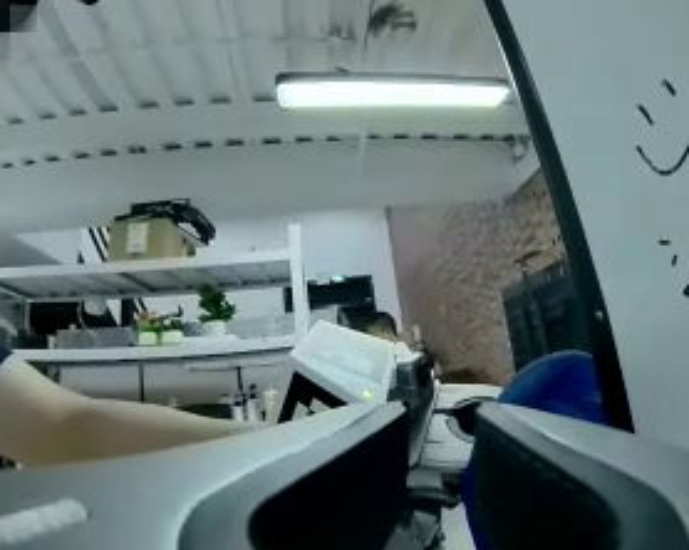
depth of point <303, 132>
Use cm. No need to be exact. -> Approximately 267cm.
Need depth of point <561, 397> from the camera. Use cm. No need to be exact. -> Approximately 20cm.
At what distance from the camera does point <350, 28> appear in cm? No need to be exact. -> Approximately 178cm.
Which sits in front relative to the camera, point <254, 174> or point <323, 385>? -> Point <323, 385>.
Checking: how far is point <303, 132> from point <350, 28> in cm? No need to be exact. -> Approximately 98cm.
